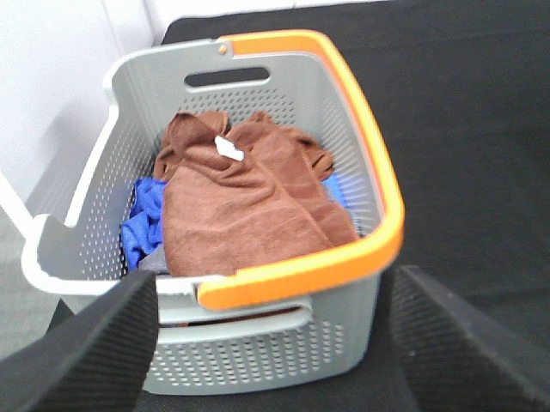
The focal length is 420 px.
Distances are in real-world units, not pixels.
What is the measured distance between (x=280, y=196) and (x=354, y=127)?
0.407 feet

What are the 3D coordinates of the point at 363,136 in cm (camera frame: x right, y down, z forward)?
(7.9, -4.4, 37.2)

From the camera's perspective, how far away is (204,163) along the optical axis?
479mm

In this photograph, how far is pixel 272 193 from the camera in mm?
477

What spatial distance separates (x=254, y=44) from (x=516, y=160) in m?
0.389

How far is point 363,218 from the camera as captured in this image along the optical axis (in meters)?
0.393

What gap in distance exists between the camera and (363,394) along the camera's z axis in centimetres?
38.1

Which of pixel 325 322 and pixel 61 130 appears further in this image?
pixel 61 130

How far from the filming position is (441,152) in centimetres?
61.7

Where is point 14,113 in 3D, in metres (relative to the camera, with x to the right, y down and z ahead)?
(-0.310, -0.088, 0.512)

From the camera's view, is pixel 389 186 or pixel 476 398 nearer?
pixel 476 398

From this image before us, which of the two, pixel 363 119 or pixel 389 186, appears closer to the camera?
pixel 389 186

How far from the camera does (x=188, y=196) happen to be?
0.458 metres

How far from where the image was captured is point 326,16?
3.421 feet

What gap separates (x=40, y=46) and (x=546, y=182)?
684mm

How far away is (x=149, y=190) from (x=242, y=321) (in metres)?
0.245

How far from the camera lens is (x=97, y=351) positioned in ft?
0.270

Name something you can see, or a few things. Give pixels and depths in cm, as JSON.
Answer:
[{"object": "blue cloth", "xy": [142, 219], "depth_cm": 46.6}, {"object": "towel", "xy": [249, 202], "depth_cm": 46.1}, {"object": "grey laundry basket", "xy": [344, 120], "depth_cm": 44.1}]
